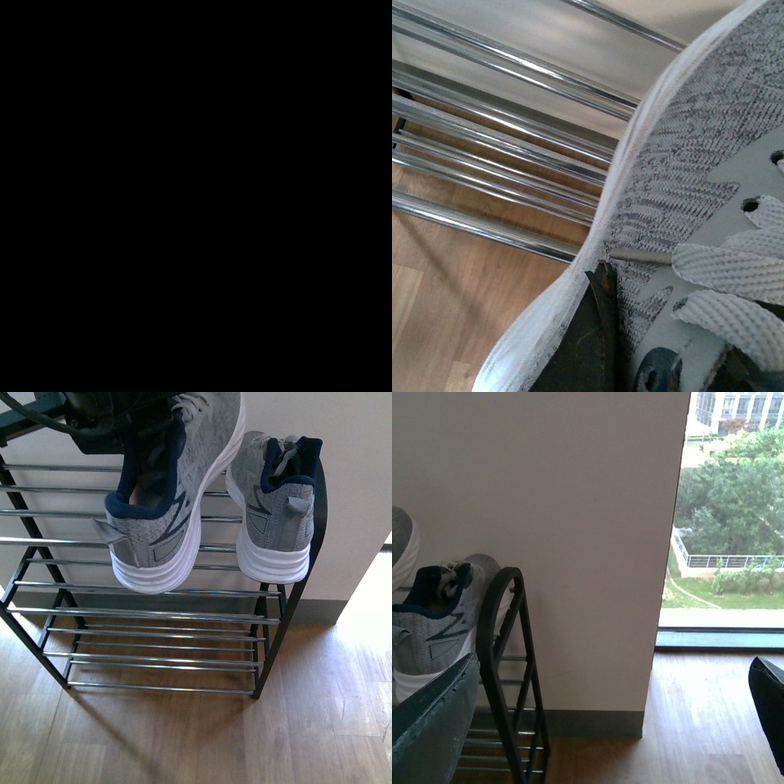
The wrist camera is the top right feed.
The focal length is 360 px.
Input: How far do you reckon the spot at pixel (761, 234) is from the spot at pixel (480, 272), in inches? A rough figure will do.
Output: 28 in
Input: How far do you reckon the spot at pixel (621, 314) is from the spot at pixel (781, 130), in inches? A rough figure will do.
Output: 2 in
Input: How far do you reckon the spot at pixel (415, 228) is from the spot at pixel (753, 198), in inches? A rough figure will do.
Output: 29 in
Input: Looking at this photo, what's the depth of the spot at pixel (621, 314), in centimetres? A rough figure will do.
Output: 8 cm
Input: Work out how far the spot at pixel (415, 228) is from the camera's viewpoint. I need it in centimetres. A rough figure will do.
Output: 69 cm
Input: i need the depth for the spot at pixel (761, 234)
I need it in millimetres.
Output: 70 mm
